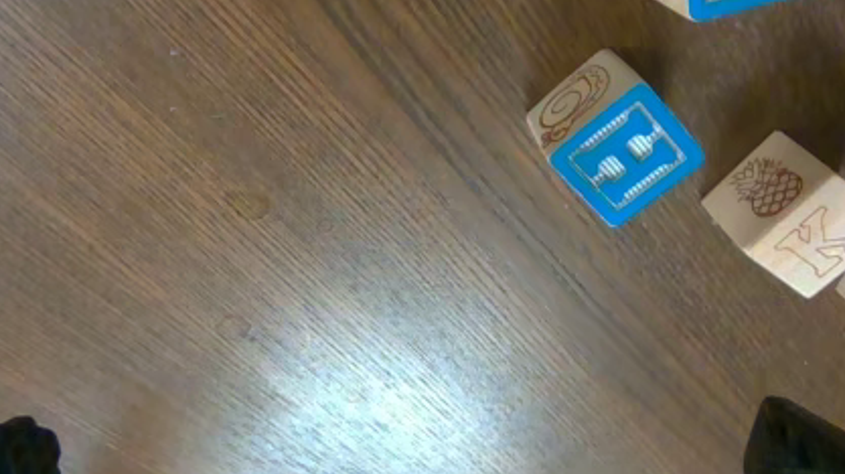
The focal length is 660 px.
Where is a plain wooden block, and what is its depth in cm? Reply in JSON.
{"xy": [797, 217], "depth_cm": 17.4}
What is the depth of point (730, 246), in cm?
21.6
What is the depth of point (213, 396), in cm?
24.9
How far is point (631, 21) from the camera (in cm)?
17.9
